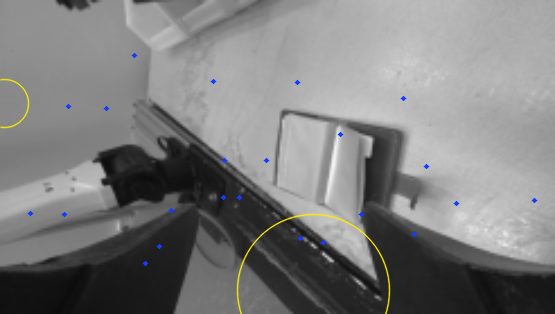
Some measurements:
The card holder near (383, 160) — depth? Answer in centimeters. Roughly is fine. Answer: 28 cm
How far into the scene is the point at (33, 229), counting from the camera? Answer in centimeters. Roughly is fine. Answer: 37 cm
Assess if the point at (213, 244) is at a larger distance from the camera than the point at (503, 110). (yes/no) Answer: yes
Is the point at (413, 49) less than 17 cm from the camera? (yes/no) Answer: no
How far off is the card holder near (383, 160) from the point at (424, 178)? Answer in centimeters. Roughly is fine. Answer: 4 cm
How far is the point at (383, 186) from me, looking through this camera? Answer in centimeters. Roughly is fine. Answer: 28 cm
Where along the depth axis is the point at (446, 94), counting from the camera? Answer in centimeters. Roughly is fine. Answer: 24 cm
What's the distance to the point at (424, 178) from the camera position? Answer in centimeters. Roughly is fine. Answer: 26 cm
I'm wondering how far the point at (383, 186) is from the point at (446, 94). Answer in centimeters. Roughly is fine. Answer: 10 cm
